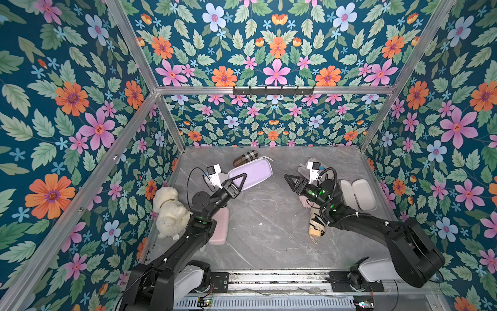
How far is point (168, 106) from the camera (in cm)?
104.1
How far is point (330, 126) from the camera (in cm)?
115.0
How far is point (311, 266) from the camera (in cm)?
79.9
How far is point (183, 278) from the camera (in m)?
0.554
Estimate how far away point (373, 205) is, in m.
0.948
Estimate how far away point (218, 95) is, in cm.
98.8
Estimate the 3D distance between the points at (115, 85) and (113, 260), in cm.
66.8
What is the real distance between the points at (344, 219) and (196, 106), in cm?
90.2
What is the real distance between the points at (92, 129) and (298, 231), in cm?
89.4
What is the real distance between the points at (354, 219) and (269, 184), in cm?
53.5
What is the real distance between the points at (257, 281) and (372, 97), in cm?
105.1
